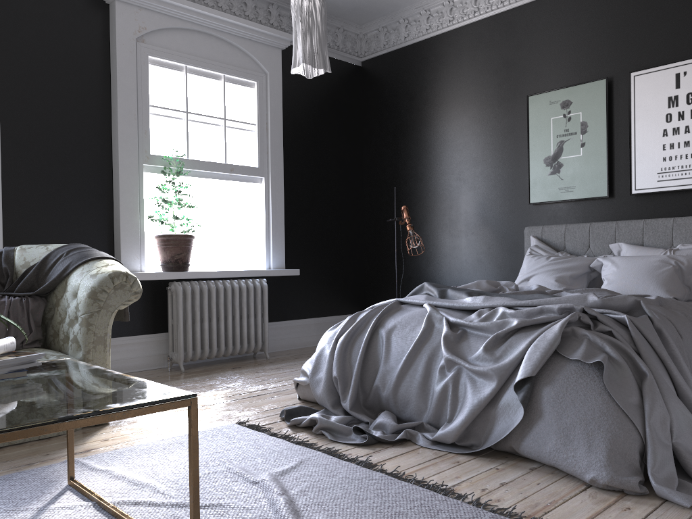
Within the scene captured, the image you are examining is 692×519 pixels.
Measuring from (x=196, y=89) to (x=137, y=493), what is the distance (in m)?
4.36

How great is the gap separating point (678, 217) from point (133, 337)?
15.8 feet

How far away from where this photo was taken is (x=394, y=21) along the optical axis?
7.10m

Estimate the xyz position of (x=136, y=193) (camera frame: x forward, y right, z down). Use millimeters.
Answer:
(5403, -1886, -702)

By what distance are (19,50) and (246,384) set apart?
10.7 feet

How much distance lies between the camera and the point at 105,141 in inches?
210

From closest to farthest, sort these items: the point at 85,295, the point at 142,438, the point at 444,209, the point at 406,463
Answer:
1. the point at 406,463
2. the point at 142,438
3. the point at 85,295
4. the point at 444,209

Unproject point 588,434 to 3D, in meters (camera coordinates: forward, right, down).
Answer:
(2.60, 1.05, 0.71)

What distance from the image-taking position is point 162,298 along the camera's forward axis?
572 centimetres

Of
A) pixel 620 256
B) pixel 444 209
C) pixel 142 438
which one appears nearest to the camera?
pixel 142 438

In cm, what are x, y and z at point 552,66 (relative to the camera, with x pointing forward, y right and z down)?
(578, 199, -198)

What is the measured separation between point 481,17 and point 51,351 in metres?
5.23

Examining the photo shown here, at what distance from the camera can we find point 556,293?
442 centimetres

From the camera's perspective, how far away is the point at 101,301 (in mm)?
3655

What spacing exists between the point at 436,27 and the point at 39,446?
5707 millimetres

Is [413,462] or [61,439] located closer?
[413,462]

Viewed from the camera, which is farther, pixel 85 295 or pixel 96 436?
pixel 85 295

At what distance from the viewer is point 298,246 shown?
6.89 m

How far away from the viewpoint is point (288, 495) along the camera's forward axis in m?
2.48

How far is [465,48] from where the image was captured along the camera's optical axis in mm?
6483

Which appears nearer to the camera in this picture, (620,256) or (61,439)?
(61,439)

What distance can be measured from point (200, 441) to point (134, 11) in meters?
4.05

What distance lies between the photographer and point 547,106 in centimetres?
577
